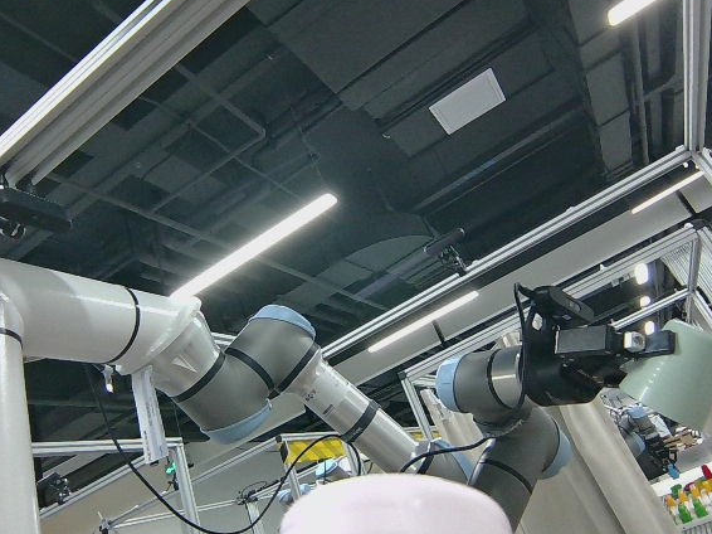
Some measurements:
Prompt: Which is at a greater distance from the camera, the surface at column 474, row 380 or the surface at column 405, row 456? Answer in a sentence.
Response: The surface at column 405, row 456 is farther.

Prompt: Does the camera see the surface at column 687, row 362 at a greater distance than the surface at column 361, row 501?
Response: yes

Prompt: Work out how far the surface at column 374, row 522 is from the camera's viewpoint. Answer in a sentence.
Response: That's 157 millimeters.

